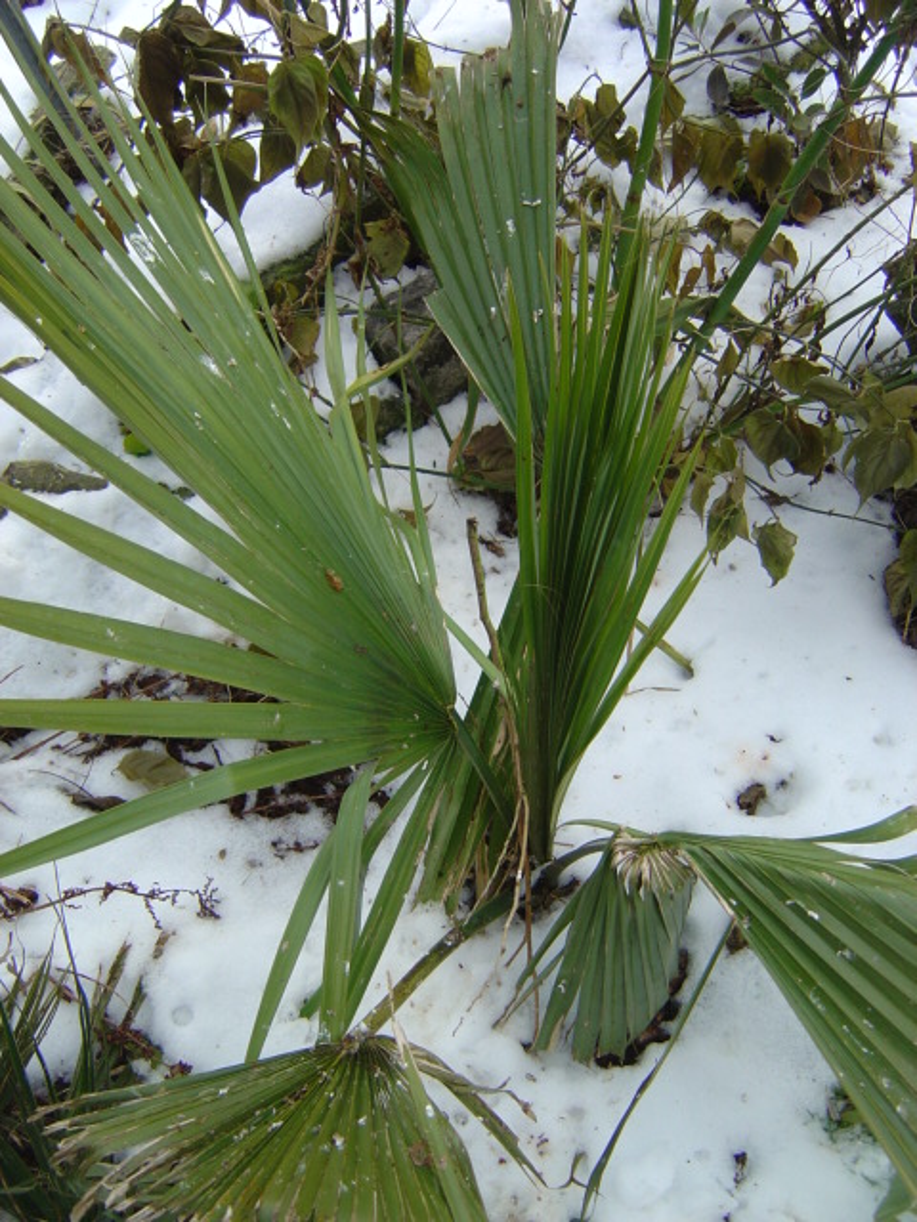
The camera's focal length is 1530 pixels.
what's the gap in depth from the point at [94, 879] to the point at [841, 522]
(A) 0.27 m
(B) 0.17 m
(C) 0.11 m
A
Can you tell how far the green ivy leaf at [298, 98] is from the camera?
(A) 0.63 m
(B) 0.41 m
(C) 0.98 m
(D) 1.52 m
D
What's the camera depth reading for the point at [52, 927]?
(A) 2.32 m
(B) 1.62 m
B
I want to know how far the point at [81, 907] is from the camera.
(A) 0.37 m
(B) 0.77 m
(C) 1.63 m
C
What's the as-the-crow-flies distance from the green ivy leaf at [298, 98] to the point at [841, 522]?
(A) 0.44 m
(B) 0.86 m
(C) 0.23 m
B
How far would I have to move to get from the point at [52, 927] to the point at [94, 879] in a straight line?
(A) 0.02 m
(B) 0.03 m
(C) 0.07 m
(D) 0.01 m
C
